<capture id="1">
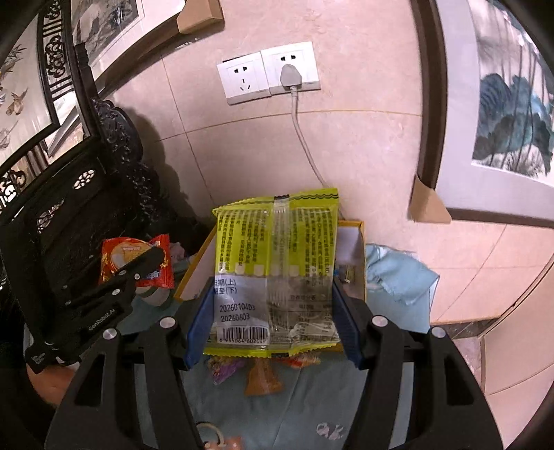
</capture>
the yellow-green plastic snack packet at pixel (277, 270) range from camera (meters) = 0.104
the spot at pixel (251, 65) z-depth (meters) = 0.283
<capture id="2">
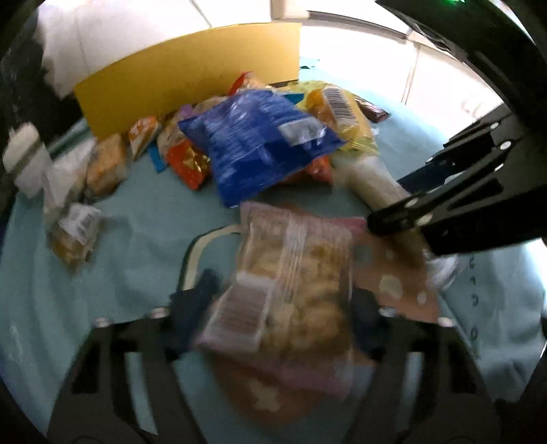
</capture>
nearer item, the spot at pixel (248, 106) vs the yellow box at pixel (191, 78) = spot at pixel (248, 106)
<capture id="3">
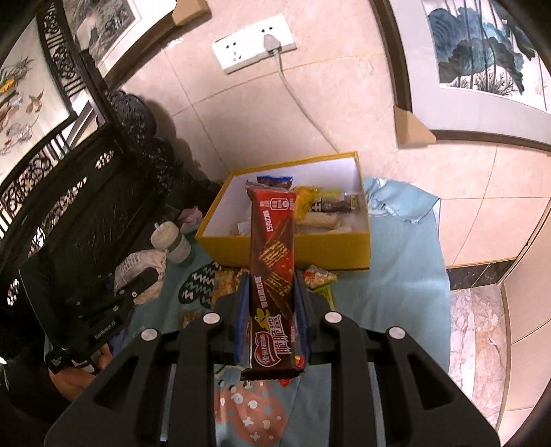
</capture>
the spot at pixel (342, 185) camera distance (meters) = 0.494
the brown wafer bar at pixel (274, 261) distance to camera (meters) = 0.105
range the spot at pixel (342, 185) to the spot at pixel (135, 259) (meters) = 0.458
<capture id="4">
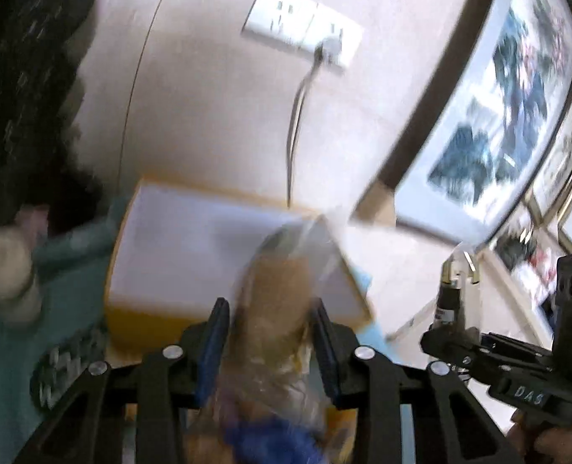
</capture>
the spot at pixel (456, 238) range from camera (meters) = 0.697
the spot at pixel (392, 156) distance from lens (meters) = 0.473
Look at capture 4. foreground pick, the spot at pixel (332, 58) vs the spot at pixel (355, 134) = spot at pixel (332, 58)
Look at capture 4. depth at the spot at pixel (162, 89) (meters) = 0.310
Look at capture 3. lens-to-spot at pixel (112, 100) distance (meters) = 0.380
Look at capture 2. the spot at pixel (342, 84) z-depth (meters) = 0.322
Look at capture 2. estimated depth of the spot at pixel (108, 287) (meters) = 0.114
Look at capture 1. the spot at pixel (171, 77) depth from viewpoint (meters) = 0.326
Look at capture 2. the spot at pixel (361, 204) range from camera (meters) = 0.154
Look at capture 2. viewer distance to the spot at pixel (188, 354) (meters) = 0.091
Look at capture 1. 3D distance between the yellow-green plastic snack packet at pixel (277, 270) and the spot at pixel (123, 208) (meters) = 0.568
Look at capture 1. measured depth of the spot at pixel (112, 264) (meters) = 0.154
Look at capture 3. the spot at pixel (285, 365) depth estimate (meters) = 0.087
